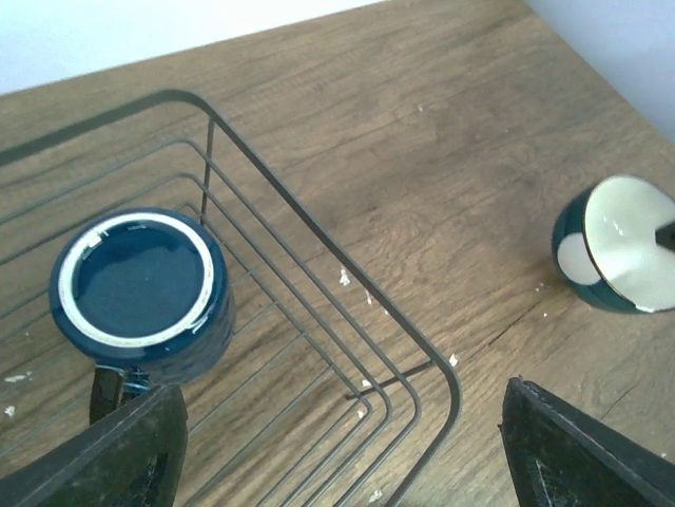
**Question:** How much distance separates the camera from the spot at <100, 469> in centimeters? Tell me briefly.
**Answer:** 6.3cm, roughly.

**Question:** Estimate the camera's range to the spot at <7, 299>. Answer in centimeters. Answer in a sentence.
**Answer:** The depth is 28.1cm.

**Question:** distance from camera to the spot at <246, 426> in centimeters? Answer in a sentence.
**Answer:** The camera is 28.1cm from the spot at <246, 426>.

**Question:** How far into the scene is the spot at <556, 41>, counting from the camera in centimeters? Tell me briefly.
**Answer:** About 57.8cm from the camera.

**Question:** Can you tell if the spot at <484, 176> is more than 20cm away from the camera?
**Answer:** Yes

